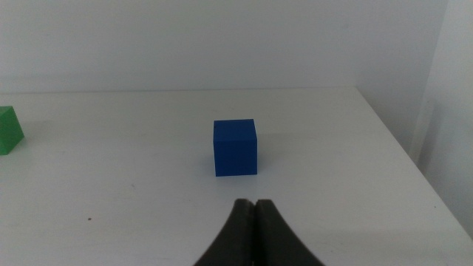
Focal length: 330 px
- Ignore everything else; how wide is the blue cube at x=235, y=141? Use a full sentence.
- The width of the blue cube at x=235, y=141 is 4.9 centimeters.
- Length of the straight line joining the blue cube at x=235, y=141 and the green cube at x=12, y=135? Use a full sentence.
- The blue cube at x=235, y=141 and the green cube at x=12, y=135 are 33.0 centimeters apart.
